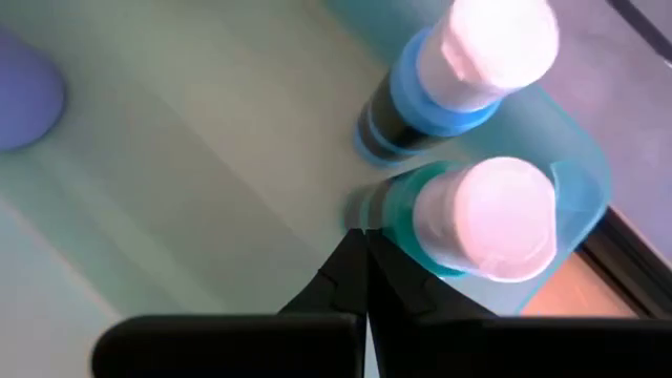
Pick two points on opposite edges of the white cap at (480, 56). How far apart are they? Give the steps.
Physical size ≈ 3.1 cm
Edge pixels: (419, 56), (555, 56)
Size in pixels = 555 − 419 = 136 px
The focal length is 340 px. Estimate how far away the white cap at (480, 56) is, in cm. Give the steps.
Distance = focal length × physical size / size in pixels = 340 × 3.1 / 136 = 7.8 cm
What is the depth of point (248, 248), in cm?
16.2
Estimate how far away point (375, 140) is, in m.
0.140
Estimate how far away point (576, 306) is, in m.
0.182
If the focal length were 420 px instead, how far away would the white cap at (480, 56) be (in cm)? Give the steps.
Distance = focal length × physical size / size in pixels = 420 × 3.1 / 136 = 9.6 cm
